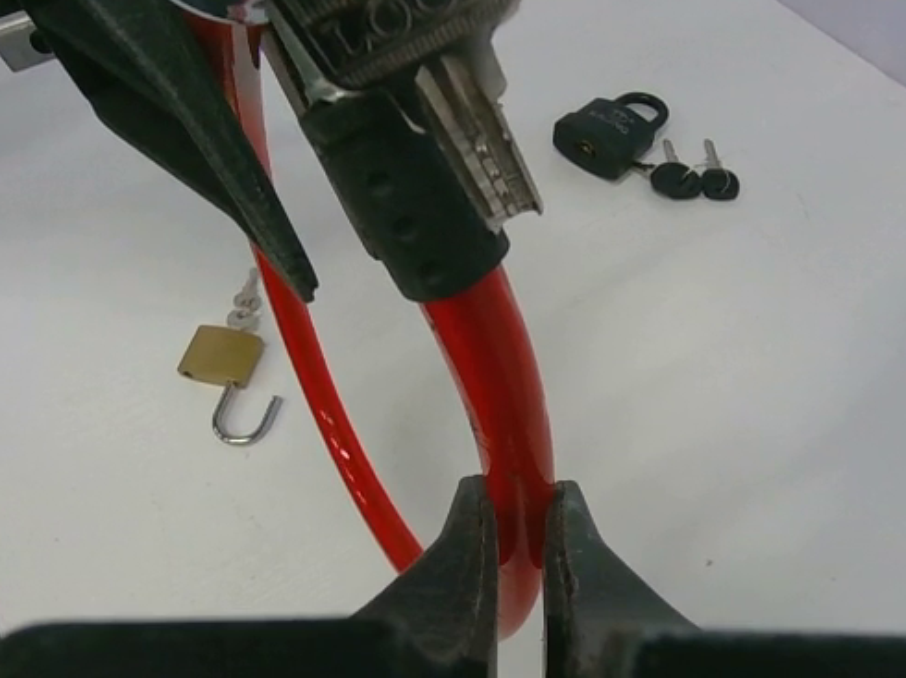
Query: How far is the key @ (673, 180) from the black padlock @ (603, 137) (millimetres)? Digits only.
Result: 55
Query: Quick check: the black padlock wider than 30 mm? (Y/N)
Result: Y
